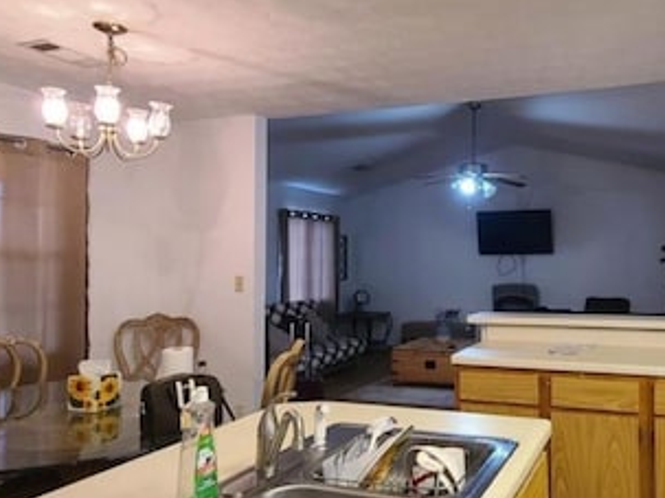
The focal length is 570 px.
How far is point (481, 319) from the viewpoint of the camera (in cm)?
317

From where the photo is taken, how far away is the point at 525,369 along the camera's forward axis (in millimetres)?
2525

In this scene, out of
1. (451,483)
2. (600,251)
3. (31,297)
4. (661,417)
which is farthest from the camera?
(600,251)

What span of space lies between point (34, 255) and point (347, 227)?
580 cm

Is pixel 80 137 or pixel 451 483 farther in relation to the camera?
pixel 80 137

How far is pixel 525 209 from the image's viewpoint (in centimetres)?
780

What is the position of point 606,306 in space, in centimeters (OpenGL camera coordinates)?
(338, -71, -639)

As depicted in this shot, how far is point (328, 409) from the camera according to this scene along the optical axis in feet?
5.68

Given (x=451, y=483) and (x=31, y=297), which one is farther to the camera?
(x=31, y=297)

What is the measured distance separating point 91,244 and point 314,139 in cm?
272

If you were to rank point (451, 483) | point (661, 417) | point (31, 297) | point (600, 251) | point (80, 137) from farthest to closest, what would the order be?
1. point (600, 251)
2. point (31, 297)
3. point (80, 137)
4. point (661, 417)
5. point (451, 483)

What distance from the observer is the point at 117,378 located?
2667 mm

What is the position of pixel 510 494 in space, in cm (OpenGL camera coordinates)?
(38, -52, -113)

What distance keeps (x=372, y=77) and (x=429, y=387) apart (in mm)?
3788

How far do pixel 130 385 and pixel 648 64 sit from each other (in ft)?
9.98

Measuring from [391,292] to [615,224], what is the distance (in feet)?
11.6

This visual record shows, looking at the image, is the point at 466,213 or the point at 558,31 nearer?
the point at 558,31

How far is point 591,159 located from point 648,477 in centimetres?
609

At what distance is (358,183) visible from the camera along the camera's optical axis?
8.55 metres

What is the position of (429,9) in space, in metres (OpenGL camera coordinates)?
(0.40, 0.96, -2.25)

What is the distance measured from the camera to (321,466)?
135cm

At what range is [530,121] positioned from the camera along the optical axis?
6272mm

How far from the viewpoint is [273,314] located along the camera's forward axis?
667 cm
